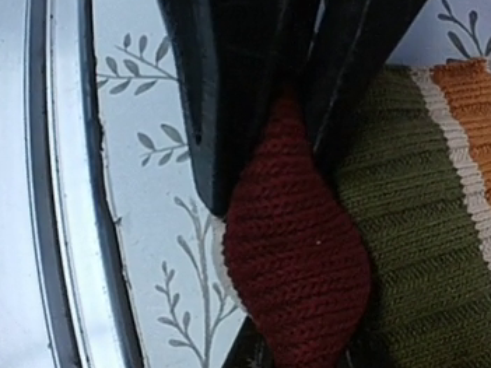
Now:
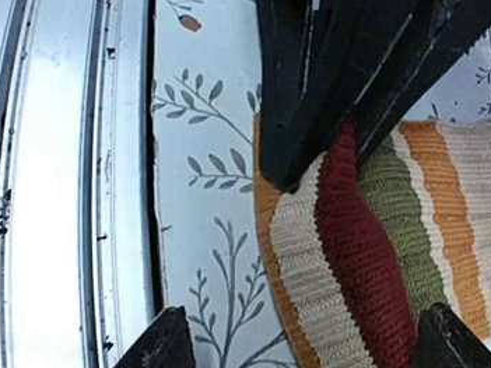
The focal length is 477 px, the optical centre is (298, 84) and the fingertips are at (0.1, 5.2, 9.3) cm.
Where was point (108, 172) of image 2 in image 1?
[61, 170]
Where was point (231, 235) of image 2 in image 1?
[196, 215]
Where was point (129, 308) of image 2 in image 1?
[93, 317]
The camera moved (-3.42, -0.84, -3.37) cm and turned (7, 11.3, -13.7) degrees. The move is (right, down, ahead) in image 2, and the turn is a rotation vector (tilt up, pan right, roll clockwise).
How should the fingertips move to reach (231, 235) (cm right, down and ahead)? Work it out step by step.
Same point in image 1: (196, 215)
Lens distortion: small
Without the rotation = (196, 215) rotated by (-7, -11.3, 13.7) degrees = (46, 248)
Shift in x = 46 - 231 = -185 px
Pixels from centre = 46 - 298 = -252 px
Depth = (focal length * move right - pixels from centre * move ahead) / shift = (477 * (-3.42) - (-252) * (-3.37)) / (-185) = (-1631.34 - 849.24) / (-185) = -2480.58 / (-185) = 13.4 cm
Right of the camera ≈ -2.0 cm
Down from the camera ≈ 4.4 cm
Offset = (right, down, depth) - fingertips = (-2.0, 4.4, 13.4) - (0.1, 5.2, 9.3) = (-2.1, -0.8, 4.1) cm
Between the fingers? no
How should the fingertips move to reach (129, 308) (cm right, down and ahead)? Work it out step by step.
Same point in image 1: (93, 317)
Lens distortion: too large to triangulate
Estimated depth ≈ 11.2 cm
Right of the camera ≈ -4.5 cm
Down from the camera ≈ 5.9 cm
Offset = (right, down, depth) - fingertips = (-4.5, 5.9, 11.2) - (0.1, 5.2, 9.3) = (-4.6, 0.7, 1.9) cm
Between the fingers? maybe
